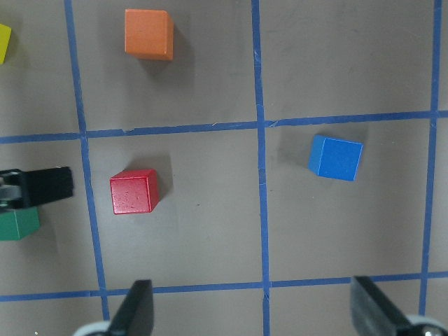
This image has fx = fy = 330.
Question: Ranking the objects by how close they appear to the image's bottom edge, closest first, does the yellow cube at x=5, y=31 rank above the red block at x=134, y=190?
Answer: No.

Question: Nudge the red block at x=134, y=190 a little rightward in the picture: are the yellow cube at x=5, y=31 and the red block at x=134, y=190 then further apart or closer together?
Answer: Further apart.

Question: Within the frame, could more equal-width items be lined up side by side to the left of the red block at x=134, y=190 than to its right?
Answer: No.

Question: After turning this image a quarter turn counterclockwise, is the green cube at x=19, y=223 above or below the blue block at x=334, y=157?
Answer: Below.

Question: After a quarter turn clockwise of the image, which of the yellow cube at x=5, y=31 or the blue block at x=334, y=157 lies closer to the left edge?
Answer: The blue block.

